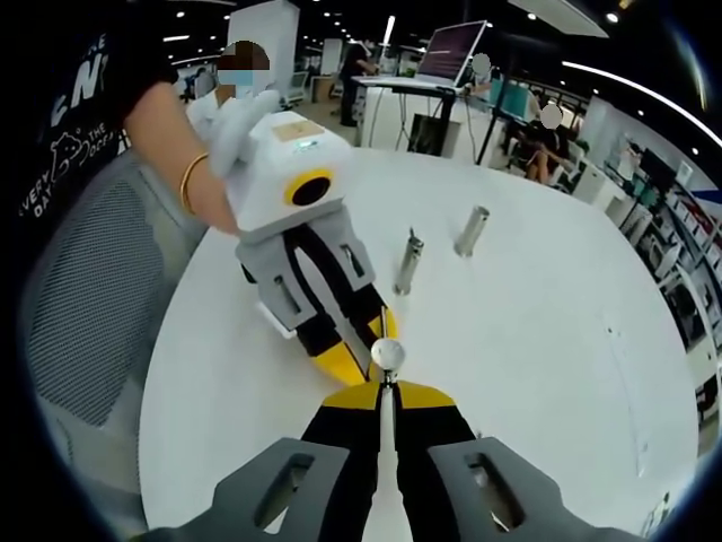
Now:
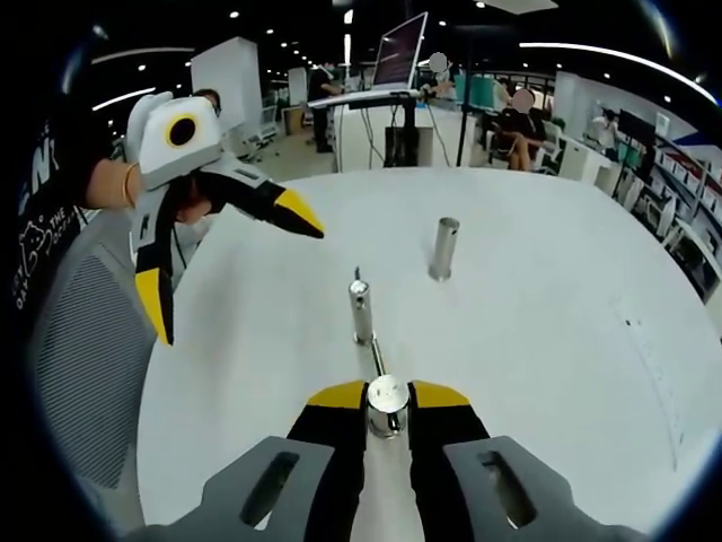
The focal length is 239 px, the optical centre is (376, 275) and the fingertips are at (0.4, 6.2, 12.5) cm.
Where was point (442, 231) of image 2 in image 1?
[475, 216]
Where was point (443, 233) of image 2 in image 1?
[476, 217]
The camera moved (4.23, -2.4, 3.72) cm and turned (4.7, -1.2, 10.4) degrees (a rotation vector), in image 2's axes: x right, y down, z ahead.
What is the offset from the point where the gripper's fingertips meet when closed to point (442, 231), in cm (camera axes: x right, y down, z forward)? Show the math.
In image 1: (475, 216)
Lens distortion: too large to triangulate
Depth by eye ≈ 20.8 cm
Right of the camera ≈ 6.0 cm
Down from the camera ≈ -4.0 cm
Offset = (right, down, depth) − fingertips = (6.0, -4.0, 20.8) − (0.4, 6.2, 12.5) = (5.6, -10.2, 8.3) cm
Between the fingers? no
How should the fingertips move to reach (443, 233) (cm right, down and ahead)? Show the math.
In image 1: (476, 217)
Lens distortion: too large to triangulate
Depth by eye ≈ 20.8 cm
Right of the camera ≈ 6.1 cm
Down from the camera ≈ -3.8 cm
Offset = (right, down, depth) − fingertips = (6.1, -3.8, 20.8) − (0.4, 6.2, 12.5) = (5.7, -10.0, 8.3) cm
Between the fingers? no
